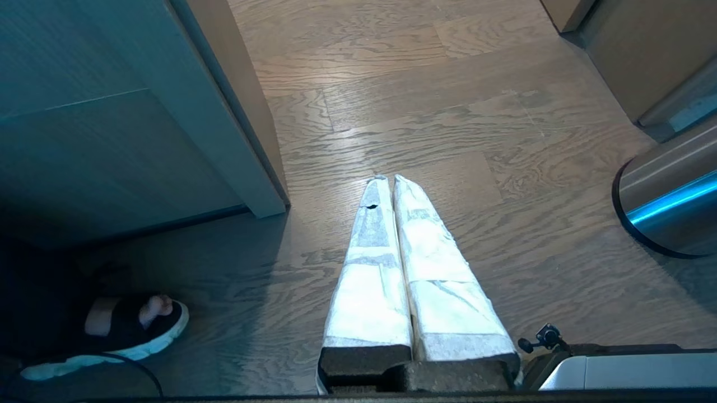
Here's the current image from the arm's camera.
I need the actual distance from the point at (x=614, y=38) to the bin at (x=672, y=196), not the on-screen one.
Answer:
16.1 inches
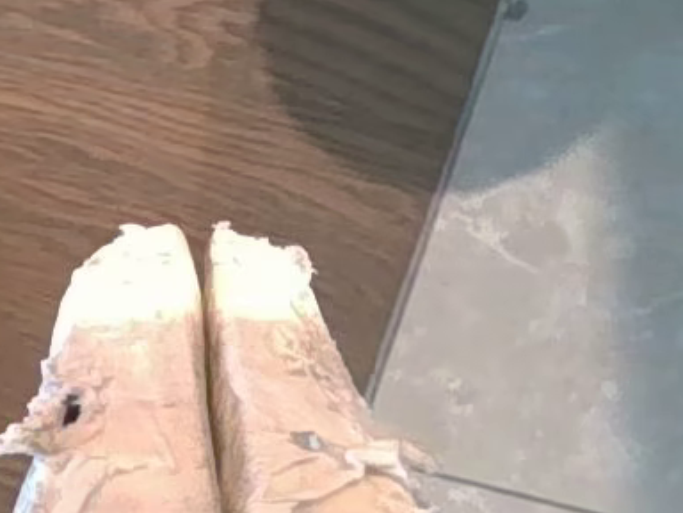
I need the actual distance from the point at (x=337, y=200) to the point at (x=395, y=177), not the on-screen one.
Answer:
1.5 inches
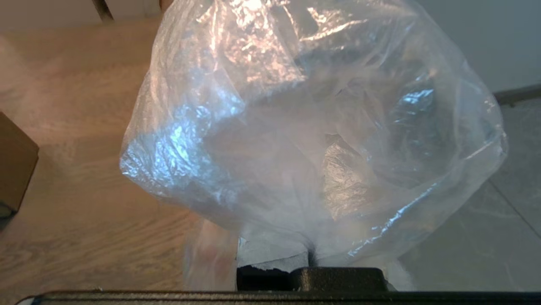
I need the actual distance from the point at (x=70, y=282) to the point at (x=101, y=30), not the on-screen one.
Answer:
59.0 inches
